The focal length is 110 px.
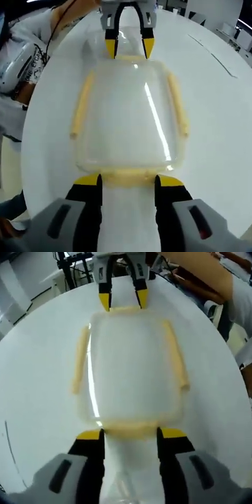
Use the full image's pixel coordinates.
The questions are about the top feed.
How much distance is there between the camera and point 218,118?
14.8cm

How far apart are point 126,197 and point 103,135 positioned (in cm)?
8.5

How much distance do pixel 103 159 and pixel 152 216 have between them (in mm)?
98

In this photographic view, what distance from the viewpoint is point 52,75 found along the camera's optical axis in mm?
209

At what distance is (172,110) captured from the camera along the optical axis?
0.509 feet

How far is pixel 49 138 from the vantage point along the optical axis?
0.478ft

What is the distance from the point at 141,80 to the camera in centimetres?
18.0

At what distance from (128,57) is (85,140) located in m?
0.19

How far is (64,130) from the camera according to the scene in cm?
15.0

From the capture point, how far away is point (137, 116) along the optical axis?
0.15 metres

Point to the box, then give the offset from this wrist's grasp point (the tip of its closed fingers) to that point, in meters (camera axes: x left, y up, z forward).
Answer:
(128, 115), offset (0.012, 0.072, 0.028)

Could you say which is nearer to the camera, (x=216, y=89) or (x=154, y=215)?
(x=154, y=215)

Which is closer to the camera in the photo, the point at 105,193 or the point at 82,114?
the point at 105,193

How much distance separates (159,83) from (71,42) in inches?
14.99

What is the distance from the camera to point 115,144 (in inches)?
5.48

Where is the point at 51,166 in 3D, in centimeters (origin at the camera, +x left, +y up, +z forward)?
(11.1, -5.9, 12.9)

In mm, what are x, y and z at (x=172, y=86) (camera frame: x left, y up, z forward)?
(-81, 70, 175)

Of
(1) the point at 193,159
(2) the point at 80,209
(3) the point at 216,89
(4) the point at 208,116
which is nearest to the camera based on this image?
(2) the point at 80,209
